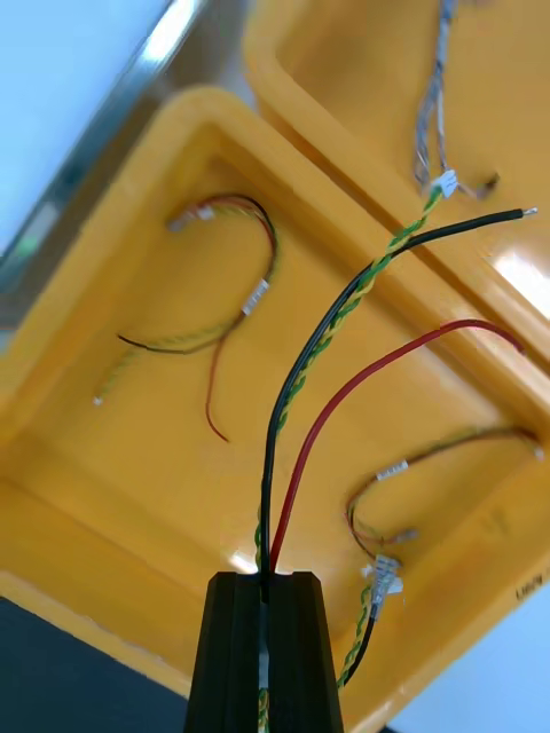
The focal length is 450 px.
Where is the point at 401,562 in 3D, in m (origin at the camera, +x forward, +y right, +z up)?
(0.352, 0.107, -0.154)

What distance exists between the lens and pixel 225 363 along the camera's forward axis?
30.3 centimetres

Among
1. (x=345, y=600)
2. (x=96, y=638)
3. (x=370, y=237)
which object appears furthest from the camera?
(x=345, y=600)

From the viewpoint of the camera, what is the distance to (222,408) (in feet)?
1.023

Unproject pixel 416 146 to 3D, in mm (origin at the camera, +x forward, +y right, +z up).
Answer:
(266, 90, 131)

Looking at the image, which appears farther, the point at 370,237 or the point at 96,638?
the point at 96,638

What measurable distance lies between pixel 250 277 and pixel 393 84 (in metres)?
0.138

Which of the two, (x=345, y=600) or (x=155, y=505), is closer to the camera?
(x=155, y=505)

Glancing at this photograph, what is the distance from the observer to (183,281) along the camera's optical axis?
0.938 ft

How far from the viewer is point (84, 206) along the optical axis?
26.6 centimetres

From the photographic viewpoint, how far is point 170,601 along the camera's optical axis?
0.337 m

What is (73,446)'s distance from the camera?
12.49 inches

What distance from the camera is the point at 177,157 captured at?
0.209 meters

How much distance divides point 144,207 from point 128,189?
12 mm

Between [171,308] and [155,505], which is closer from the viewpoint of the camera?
[171,308]

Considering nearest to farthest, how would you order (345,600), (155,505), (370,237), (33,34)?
(370,237) < (33,34) < (155,505) < (345,600)

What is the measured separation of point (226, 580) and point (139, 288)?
0.222m

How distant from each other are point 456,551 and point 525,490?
0.067m

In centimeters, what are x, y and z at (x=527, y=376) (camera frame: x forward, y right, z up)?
(24.3, 14.2, -0.5)

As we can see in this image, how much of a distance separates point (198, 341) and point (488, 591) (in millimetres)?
251

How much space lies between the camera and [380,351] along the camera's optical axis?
30.4 centimetres

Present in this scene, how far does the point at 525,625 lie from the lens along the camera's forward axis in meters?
0.377

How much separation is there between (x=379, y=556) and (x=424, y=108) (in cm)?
30.9
